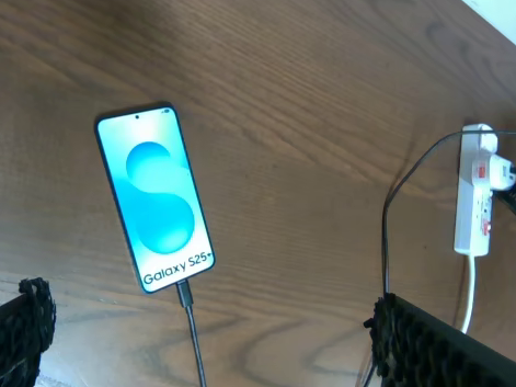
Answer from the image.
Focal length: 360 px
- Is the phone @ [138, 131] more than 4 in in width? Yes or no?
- No.
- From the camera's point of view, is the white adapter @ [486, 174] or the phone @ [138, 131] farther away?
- The white adapter.
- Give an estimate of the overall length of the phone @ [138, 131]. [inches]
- Around 6.2 in.
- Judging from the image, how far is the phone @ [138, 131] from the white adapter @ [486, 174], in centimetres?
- Around 50.3 cm.
